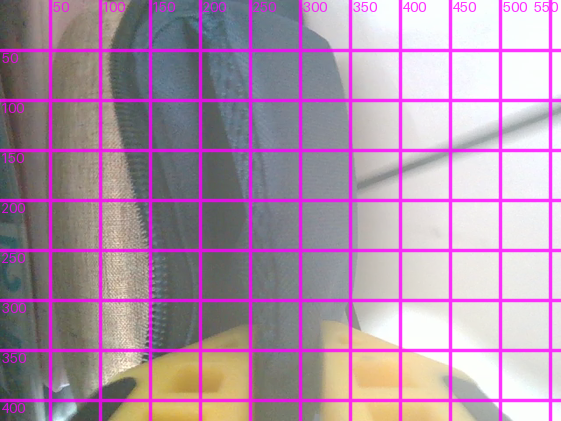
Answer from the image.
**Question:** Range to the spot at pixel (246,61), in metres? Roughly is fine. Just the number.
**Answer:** 0.07

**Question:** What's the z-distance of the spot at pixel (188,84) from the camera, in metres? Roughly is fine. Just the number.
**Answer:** 0.08

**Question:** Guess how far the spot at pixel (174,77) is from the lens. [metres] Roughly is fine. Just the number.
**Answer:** 0.08

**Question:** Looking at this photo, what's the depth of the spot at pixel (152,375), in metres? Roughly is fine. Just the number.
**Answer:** 0.06

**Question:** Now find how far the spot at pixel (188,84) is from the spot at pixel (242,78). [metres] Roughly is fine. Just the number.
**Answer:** 0.02

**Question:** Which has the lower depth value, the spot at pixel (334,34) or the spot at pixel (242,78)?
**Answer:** spot at pixel (242,78)

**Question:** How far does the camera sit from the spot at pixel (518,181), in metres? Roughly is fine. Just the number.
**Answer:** 0.08

